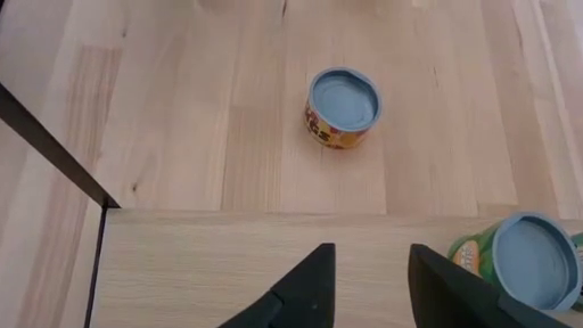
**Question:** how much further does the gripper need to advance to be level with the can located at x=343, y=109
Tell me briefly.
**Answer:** The approach depth from the fingertips to the can located at x=343, y=109 is about 23.2cm.

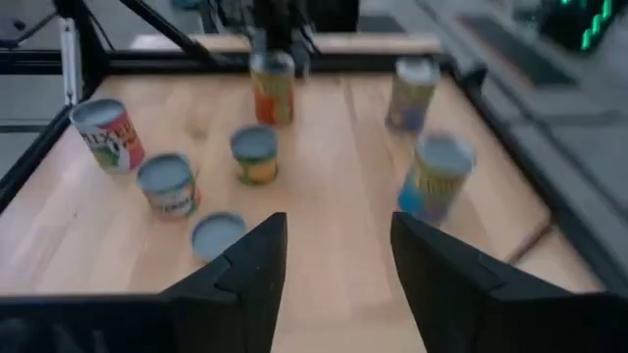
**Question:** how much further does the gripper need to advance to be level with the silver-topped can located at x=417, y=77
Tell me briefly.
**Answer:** The approach depth from the fingertips to the silver-topped can located at x=417, y=77 is about 40.0cm.

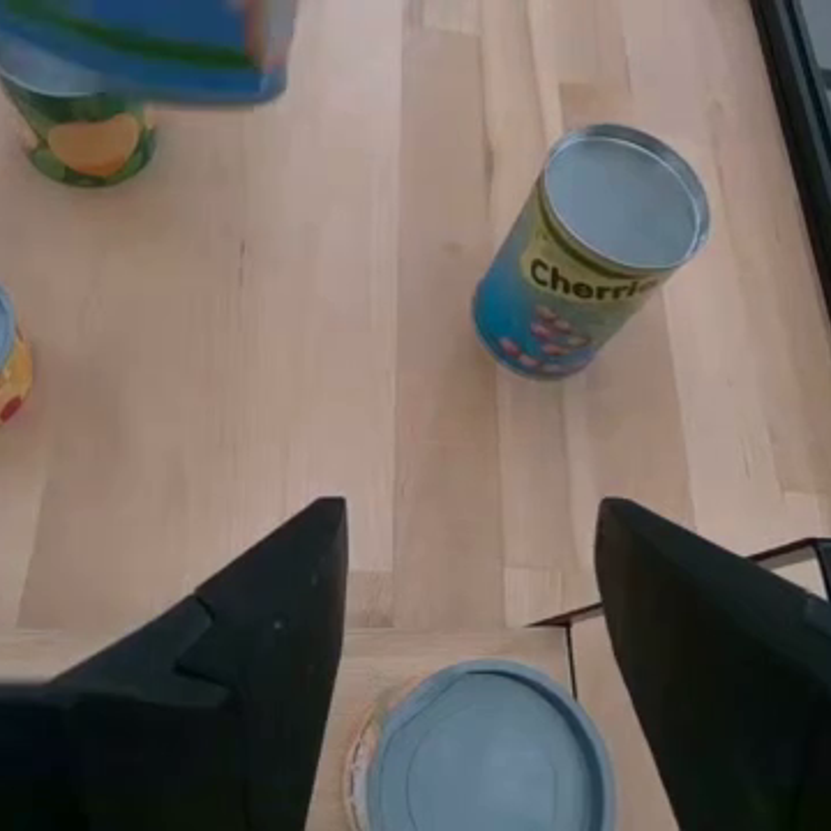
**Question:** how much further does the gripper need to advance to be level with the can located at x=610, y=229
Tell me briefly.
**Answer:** The approach depth from the fingertips to the can located at x=610, y=229 is about 18.9cm.

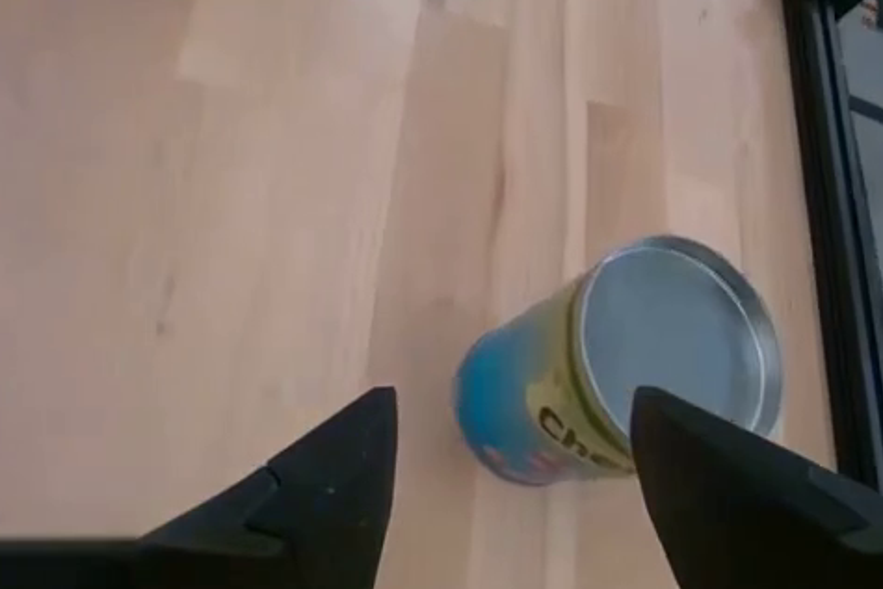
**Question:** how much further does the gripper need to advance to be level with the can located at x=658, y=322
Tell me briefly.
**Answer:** The approach depth from the fingertips to the can located at x=658, y=322 is about 5.9cm.

